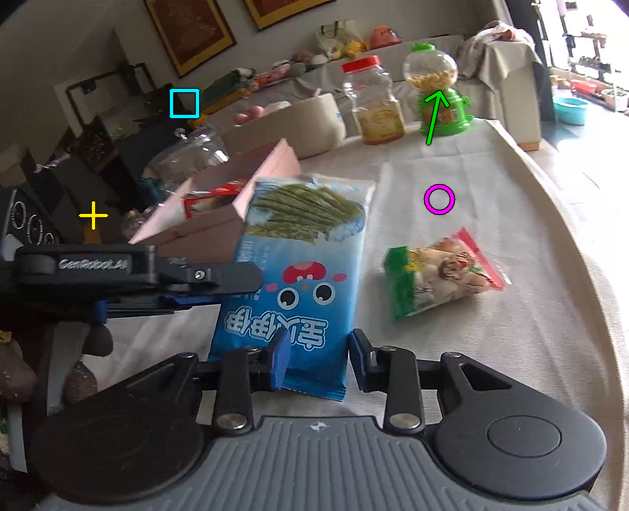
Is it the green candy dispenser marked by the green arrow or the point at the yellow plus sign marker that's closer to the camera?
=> green candy dispenser marked by the green arrow
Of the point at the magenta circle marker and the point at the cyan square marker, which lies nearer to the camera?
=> point at the magenta circle marker
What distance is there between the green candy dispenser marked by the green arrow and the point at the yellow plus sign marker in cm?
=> 158.1
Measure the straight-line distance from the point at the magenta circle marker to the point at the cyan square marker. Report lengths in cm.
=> 291.0
